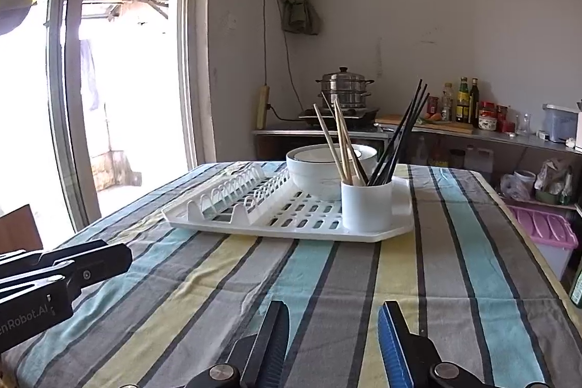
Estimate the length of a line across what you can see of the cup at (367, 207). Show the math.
True span ≈ 6.4 cm
Edge pixels: (342, 208), (392, 207)
Span in the image = √((392 − 342)² + (208 − 207)²) = 50 px
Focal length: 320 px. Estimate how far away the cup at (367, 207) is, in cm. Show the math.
Distance = focal length × true span ÷ span in the image = 320 × 6.4 ÷ 50 = 41.0 cm
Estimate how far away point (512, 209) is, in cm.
147.2
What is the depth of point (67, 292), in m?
0.099
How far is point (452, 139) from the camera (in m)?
1.567
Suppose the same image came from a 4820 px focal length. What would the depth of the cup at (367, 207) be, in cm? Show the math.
Distance = focal length × true span ÷ span in the image = 4820 × 6.4 ÷ 50 = 617.0 cm
